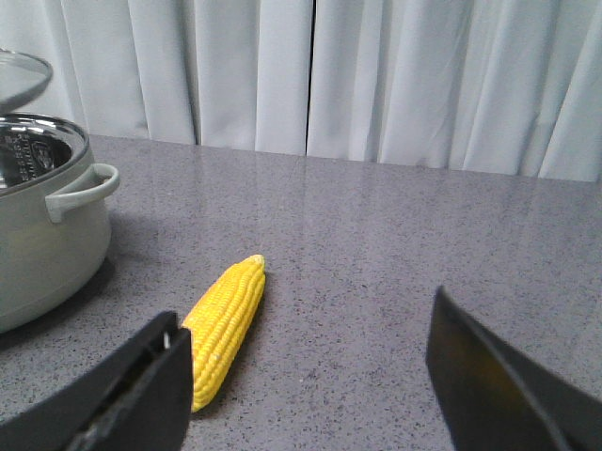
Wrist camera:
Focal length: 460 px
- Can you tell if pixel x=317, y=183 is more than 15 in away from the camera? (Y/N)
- Y
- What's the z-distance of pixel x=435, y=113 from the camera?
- 73.5 cm
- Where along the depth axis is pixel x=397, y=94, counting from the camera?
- 72.7 cm
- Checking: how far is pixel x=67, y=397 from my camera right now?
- 7.7 cm
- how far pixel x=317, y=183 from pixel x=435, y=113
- 22.2 cm
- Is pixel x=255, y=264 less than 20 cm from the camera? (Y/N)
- N
